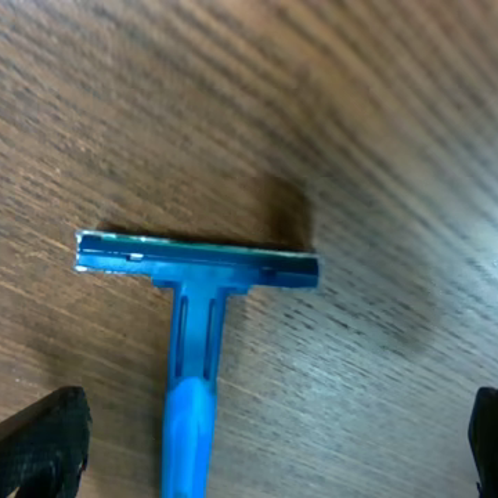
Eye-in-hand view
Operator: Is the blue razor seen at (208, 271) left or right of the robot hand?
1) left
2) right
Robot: 1)
